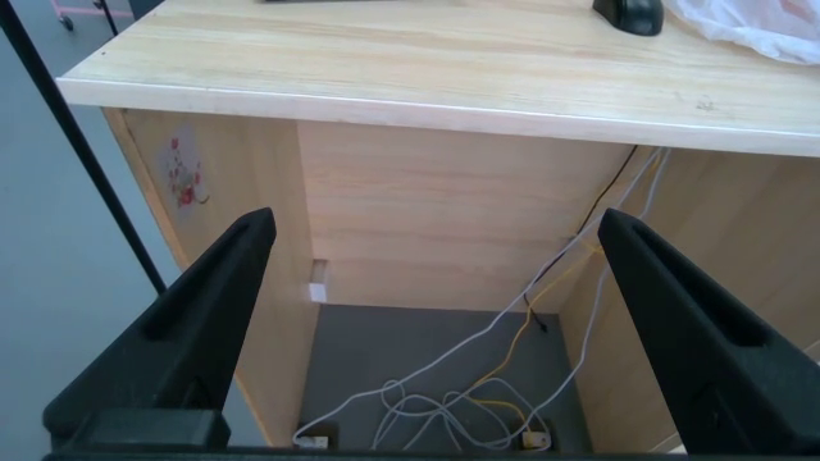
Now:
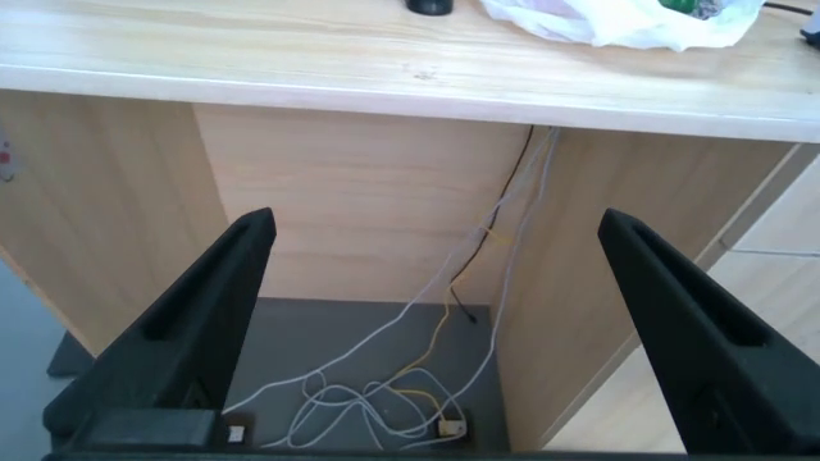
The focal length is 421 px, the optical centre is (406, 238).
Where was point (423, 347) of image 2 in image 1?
[498, 356]
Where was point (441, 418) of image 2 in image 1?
[526, 430]
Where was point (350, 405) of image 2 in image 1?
[432, 415]
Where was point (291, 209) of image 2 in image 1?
[378, 218]
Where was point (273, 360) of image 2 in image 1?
[350, 370]
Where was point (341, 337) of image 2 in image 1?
[415, 346]
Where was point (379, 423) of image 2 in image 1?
[463, 434]
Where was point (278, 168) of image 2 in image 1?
[374, 177]
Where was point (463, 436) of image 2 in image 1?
[548, 448]
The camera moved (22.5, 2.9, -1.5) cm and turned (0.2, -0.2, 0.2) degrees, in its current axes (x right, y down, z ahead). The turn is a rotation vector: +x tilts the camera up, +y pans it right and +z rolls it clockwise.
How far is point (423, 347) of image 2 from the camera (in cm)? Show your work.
Same point in image 1: (498, 356)
Lens distortion: small
Corrected for the turn = (498, 356) rotated by (-0.2, 0.2, -0.2) degrees = (500, 357)
Parallax in x = 500 − 423 = 77 px
Pixels from centre = 500 − 406 = 94 px
Depth = (focal length × move right − pixels from centre × move ahead) / parallax = (421 × 22.5 − 94 × (-1.5)) / 77 = (9472.5 − (-141)) / 77 = 9613.5 / 77 = 124.9 cm
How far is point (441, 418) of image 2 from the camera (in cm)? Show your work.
Same point in image 1: (526, 430)
Lens distortion: small
Corrected for the turn = (526, 430) rotated by (-0.2, 0.2, -0.2) degrees = (528, 432)
Parallax in x = 528 − 441 = 87 px
Pixels from centre = 528 − 406 = 122 px
Depth = (focal length × move right − pixels from centre × move ahead) / parallax = (421 × 22.5 − 122 × (-1.5)) / 87 = (9472.5 − (-183)) / 87 = 9655.5 / 87 = 111.0 cm
